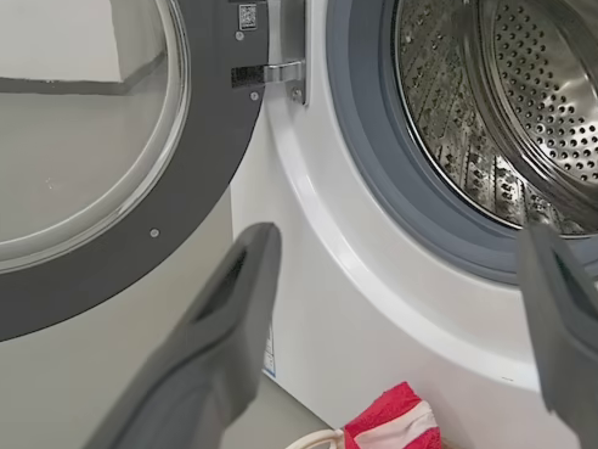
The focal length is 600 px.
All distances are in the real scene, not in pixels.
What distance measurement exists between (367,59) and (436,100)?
25.5 cm

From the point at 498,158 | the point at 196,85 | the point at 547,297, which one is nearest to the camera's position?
the point at 547,297

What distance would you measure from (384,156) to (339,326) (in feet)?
0.62

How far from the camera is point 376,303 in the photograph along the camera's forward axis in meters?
0.57

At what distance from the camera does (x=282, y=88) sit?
585 millimetres

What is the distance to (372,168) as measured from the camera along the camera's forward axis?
1.782 feet

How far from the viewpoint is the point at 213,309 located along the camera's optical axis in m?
0.09

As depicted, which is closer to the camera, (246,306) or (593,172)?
(246,306)

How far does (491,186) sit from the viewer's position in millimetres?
769

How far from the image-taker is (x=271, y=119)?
1.978ft

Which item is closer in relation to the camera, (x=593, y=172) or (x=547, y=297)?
(x=547, y=297)

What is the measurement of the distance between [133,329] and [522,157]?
0.62 meters

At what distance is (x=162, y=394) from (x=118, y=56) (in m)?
0.44

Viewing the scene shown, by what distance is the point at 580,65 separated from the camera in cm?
71.4

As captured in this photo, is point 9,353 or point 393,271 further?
point 9,353

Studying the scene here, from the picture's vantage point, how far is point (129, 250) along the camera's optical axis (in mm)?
561

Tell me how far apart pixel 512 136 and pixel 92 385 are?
65.6 cm

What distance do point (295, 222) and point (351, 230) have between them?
6.4cm

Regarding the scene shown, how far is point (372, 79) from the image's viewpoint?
55.4 centimetres

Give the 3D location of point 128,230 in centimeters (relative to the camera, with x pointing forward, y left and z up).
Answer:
(55.0, 15.0, -0.4)

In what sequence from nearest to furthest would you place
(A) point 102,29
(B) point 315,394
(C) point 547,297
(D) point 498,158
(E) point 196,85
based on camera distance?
1. (C) point 547,297
2. (A) point 102,29
3. (E) point 196,85
4. (B) point 315,394
5. (D) point 498,158

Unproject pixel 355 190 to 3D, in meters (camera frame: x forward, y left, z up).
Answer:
(0.568, -0.052, 0.033)

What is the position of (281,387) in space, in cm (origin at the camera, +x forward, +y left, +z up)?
(78.5, 2.3, -20.8)
